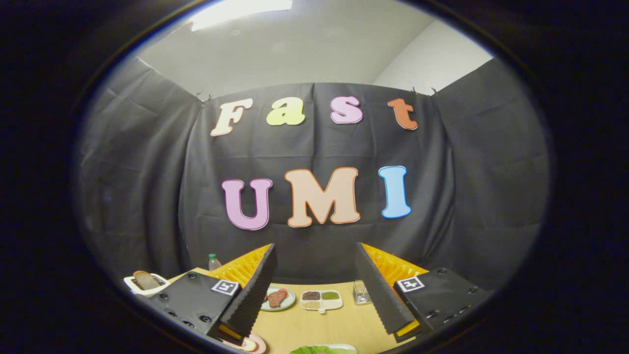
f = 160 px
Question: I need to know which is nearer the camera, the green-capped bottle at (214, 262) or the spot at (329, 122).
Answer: the green-capped bottle at (214, 262)

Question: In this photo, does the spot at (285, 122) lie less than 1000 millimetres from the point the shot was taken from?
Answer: yes

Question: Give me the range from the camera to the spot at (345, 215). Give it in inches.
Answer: 27.2 inches

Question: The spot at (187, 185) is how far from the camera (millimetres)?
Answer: 710 millimetres

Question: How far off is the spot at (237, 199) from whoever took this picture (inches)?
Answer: 28.1 inches

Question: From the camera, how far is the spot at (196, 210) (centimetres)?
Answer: 69.9 centimetres

